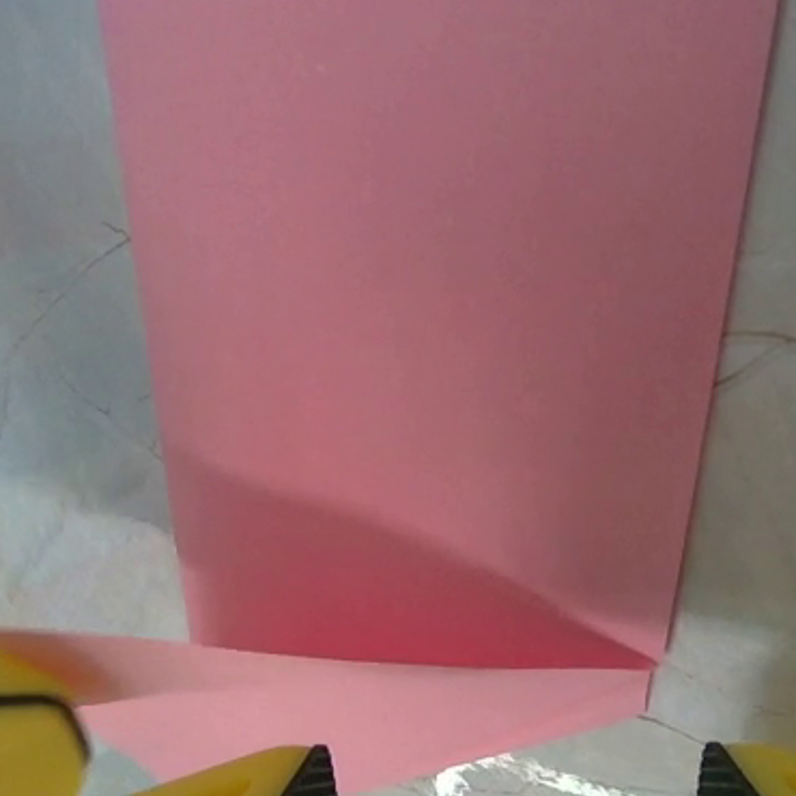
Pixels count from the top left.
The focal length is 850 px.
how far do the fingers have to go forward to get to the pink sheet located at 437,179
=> For the fingertips to be even with the pink sheet located at 437,179, the arm must advance 34 mm.
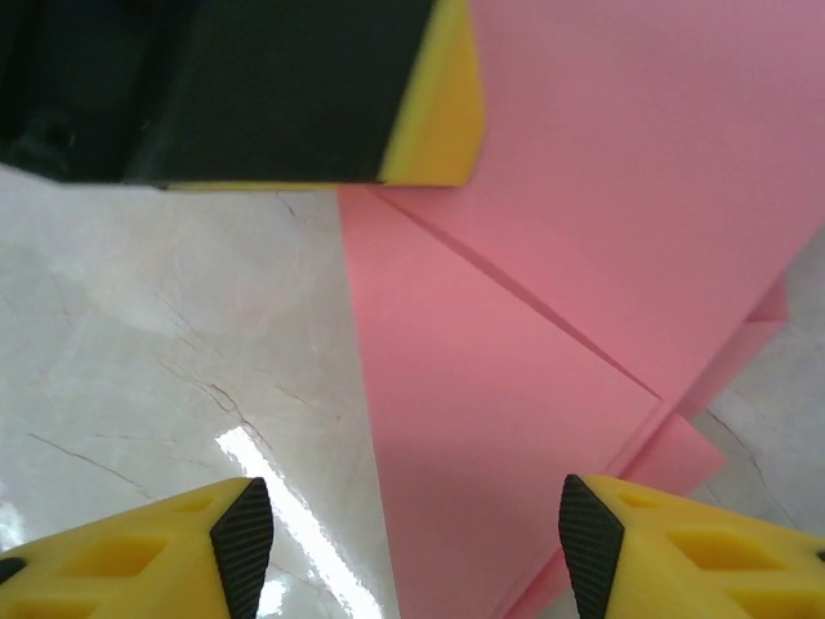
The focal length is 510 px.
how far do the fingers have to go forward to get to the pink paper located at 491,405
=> For the fingertips to be even with the pink paper located at 491,405, the arm must advance 29 mm.
